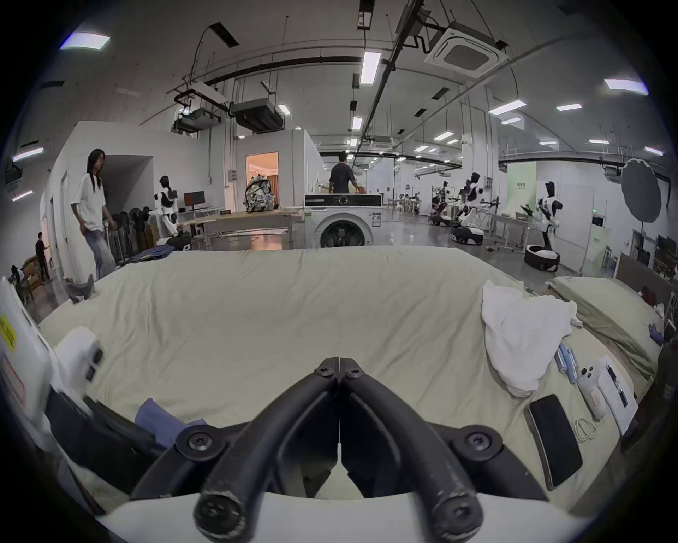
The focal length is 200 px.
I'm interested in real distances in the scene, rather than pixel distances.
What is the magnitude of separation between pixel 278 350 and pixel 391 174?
25.086 feet

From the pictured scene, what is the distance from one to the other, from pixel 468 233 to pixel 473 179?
46.66 inches

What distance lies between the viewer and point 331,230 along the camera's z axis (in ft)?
5.03

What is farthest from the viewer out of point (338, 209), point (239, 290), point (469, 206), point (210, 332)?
point (469, 206)

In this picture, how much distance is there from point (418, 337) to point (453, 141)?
868.1 cm

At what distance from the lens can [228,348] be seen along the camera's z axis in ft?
1.10

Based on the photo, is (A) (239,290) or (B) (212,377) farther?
(A) (239,290)

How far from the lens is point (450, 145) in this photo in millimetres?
6132

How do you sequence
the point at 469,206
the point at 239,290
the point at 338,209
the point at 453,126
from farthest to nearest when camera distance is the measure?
the point at 453,126 → the point at 469,206 → the point at 338,209 → the point at 239,290

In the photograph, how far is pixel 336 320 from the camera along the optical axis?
0.43m

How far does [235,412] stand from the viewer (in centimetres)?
21.5

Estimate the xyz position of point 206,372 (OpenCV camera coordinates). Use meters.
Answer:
(-0.231, 0.175, 0.273)

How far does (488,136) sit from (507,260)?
4.71 m

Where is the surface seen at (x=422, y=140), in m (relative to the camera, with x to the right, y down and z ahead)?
(3.327, -5.234, 6.479)

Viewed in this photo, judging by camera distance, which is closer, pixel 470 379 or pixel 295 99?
pixel 470 379

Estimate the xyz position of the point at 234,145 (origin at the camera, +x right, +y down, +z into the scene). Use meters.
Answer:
(-3.382, -4.074, 5.113)

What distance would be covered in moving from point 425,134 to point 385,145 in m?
1.75

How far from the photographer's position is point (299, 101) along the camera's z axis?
5797 millimetres

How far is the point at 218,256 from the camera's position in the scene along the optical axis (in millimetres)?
895

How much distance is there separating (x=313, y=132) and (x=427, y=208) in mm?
5321

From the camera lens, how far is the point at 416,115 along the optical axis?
20.294ft

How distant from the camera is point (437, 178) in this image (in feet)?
20.52

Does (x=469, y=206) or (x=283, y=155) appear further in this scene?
(x=283, y=155)
